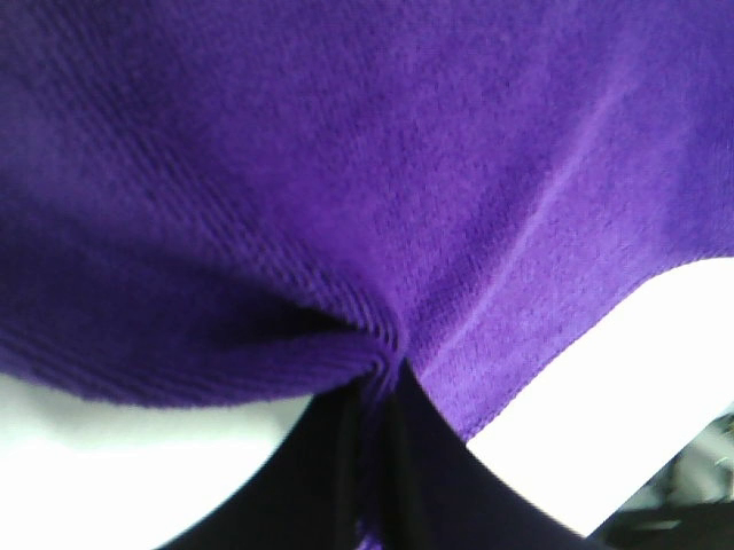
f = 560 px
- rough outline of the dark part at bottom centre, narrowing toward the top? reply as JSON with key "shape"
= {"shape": "triangle"}
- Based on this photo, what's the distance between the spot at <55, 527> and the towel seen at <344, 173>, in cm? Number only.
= 7.9
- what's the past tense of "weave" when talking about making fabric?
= The past tense of "weave" is "wove".
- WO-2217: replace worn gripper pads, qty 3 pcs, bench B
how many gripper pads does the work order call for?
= The work order calls for 3 pcs.
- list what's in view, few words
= purple cloth, white surface, dark gripper fingers, blurry dark thing in the corner
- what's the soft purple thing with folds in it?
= It's a piece of fabric, probably a towel or cloth.
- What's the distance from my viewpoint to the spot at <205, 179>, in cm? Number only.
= 8.6
